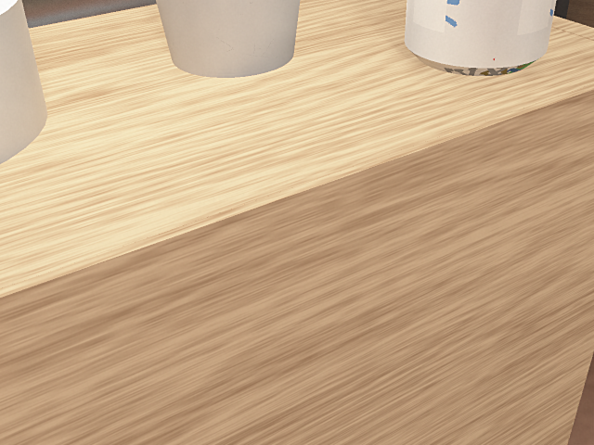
How far is the spot at pixel [300, 333] from me, looking through this camera?
A. 0.17 metres
B. 0.27 metres
B
Quick sanity check: the spot at pixel [99, 306] more than 0.08 metres out from the camera?
A. Yes
B. No
A
I need to know which is nearer the camera, the spot at pixel [404, 192] or the spot at pixel [510, 296].
A. the spot at pixel [510, 296]
B. the spot at pixel [404, 192]
B
